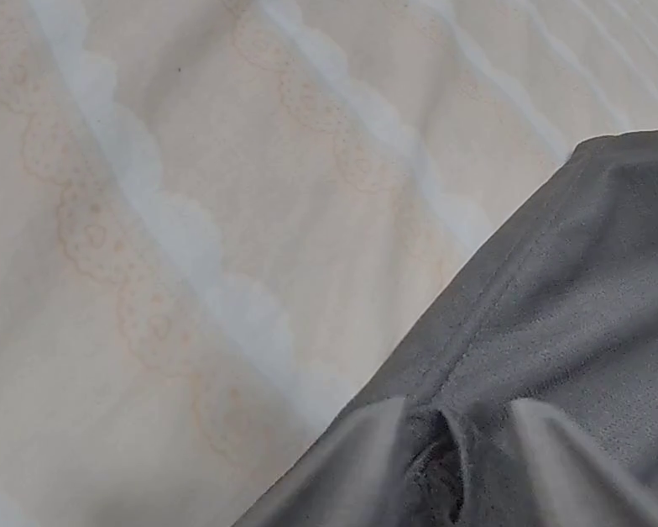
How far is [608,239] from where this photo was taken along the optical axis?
5.53 inches

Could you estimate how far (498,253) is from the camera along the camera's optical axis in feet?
0.44

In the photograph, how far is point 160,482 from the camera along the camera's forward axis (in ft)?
0.31

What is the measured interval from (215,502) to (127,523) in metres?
0.02

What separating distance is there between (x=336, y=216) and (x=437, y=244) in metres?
0.03

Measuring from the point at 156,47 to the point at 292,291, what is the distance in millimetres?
88

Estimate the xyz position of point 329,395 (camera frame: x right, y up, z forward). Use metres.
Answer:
(-0.001, -0.033, 0.113)

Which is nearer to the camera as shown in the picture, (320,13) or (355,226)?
(355,226)

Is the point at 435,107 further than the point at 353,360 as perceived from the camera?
Yes

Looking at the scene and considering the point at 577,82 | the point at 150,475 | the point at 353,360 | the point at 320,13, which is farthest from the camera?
the point at 577,82

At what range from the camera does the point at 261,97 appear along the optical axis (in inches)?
5.41

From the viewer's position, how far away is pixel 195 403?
0.10 meters

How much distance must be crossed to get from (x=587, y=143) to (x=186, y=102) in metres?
0.18

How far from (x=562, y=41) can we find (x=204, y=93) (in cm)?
21.3

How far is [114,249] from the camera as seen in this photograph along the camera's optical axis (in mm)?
110

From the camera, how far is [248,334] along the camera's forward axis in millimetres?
113

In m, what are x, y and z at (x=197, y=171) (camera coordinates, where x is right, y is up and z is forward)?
(-0.038, 0.025, 0.123)

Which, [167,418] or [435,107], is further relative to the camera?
[435,107]

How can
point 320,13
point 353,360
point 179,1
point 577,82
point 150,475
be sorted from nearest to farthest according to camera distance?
point 150,475
point 353,360
point 179,1
point 320,13
point 577,82

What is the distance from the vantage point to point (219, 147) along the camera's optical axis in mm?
128

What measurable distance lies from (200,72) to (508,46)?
153mm

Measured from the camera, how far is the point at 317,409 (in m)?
0.11

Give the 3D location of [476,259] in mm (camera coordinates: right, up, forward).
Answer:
(47, 1, 136)
